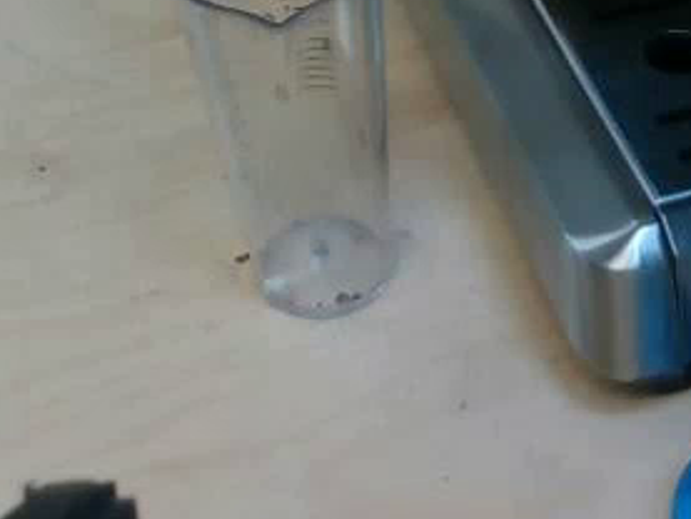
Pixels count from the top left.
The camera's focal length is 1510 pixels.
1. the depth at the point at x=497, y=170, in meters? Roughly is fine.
Approximately 0.43 meters.
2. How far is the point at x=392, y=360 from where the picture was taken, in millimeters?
Approximately 426 millimeters.
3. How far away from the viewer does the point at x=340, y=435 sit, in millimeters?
Approximately 410 millimeters.
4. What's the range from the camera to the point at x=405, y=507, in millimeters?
Approximately 392 millimeters.
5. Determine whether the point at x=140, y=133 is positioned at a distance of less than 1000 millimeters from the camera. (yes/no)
Yes.
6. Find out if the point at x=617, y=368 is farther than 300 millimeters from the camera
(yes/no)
Yes.
